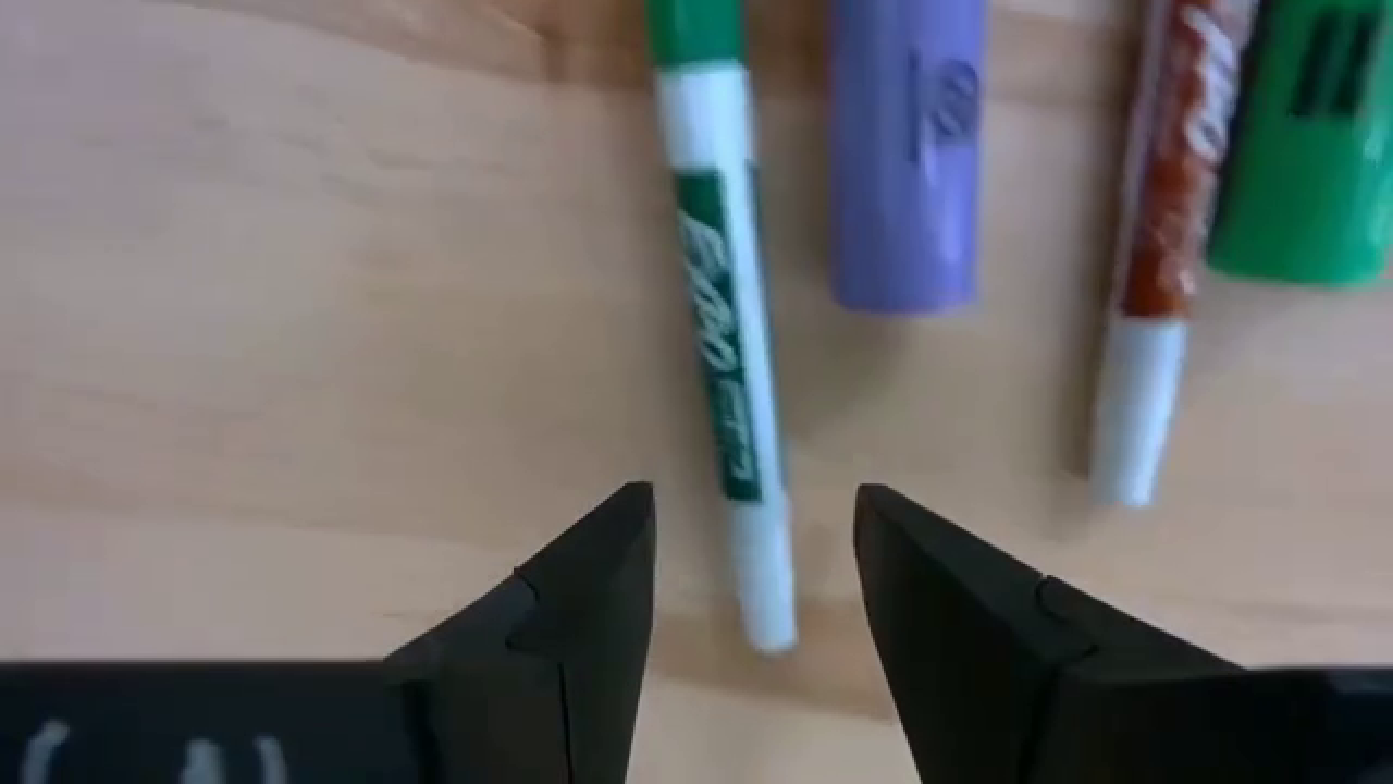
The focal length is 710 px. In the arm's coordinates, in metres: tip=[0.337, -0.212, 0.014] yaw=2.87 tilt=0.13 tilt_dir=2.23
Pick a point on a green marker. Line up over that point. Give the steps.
Green marker: at (1307, 142)
Where the gripper would land: (763, 514)
Error right in the picture ≈ 0.063 m
Error up in the picture ≈ 0.056 m
Picture right, in the arm's axes = (cos(yaw), sin(yaw)) = (cos(2.87), sin(2.87)) = (-0.963, 0.268)
Picture up, in the arm's axes = (-sin(yaw), cos(yaw)) = (-0.268, -0.963)
Move = error right · picture right + error up · picture up = 0.063 · (-0.963, 0.268) + 0.056 · (-0.268, -0.963) = (-0.076, -0.037) m
Target = tip + move = (0.337, -0.212) + (-0.076, -0.037) = (0.261, -0.249) m
Length of the move = √((-0.076)² + (-0.037)²) = 0.085 m
Lined up already (within 0.02 m)? 0.085 ≥ 0.02, so no
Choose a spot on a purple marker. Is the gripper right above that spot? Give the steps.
Purple marker: at (904, 151)
Where the gripper would land: (763, 514)
Error right in the picture ≈ 0.014 m
Error up in the picture ≈ 0.055 m
Picture right, in the arm's axes = (cos(yaw), sin(yaw)) = (cos(2.87), sin(2.87)) = (-0.963, 0.268)
Picture up, in the arm's axes = (-sin(yaw), cos(yaw)) = (-0.268, -0.963)
Move = error right · picture right + error up · picture up = 0.014 · (-0.963, 0.268) + 0.055 · (-0.268, -0.963) = (-0.028, -0.049) m
Target = tip + move = (0.337, -0.212) + (-0.028, -0.049) = (0.309, -0.261) m
Length of the move = √((-0.028)² + (-0.049)²) = 0.056 m
Lined up (within 0.02 m)? 0.056 ≥ 0.02, so no
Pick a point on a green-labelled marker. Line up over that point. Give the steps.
Green-labelled marker: at (725, 347)
Where the gripper would land: (763, 514)
Error right in the picture ≈ -0.007 m
Error up in the picture ≈ 0.028 m
Picture right, in the arm's axes = (cos(yaw), sin(yaw)) = (cos(2.87), sin(2.87)) = (-0.963, 0.268)
Picture up, in the arm's axes = (-sin(yaw), cos(yaw)) = (-0.268, -0.963)
Move = error right · picture right + error up · picture up = -0.007 · (-0.963, 0.268) + 0.028 · (-0.268, -0.963) = (-0.001, -0.029) m
Target = tip + move = (0.337, -0.212) + (-0.001, -0.029) = (0.336, -0.241) m
Length of the move = √((-0.001)² + (-0.029)²) = 0.029 m
Lined up already (within 0.02 m)? 0.029 ≥ 0.02, so no
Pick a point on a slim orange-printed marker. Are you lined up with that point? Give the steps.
Slim orange-printed marker: at (1150, 240)
Where the gripper would land: (763, 514)
Error right in the picture ≈ 0.052 m
Error up in the picture ≈ 0.043 m
Picture right, in the arm's axes = (cos(yaw), sin(yaw)) = (cos(2.87), sin(2.87)) = (-0.963, 0.268)
Picture up, in the arm's axes = (-sin(yaw), cos(yaw)) = (-0.268, -0.963)
Move = error right · picture right + error up · picture up = 0.052 · (-0.963, 0.268) + 0.043 · (-0.268, -0.963) = (-0.062, -0.027) m
Target = tip + move = (0.337, -0.212) + (-0.062, -0.027) = (0.275, -0.239) m
Length of the move = √((-0.062)² + (-0.027)²) = 0.068 m
Lined up (within 0.02 m)? 0.068 ≥ 0.02, so no
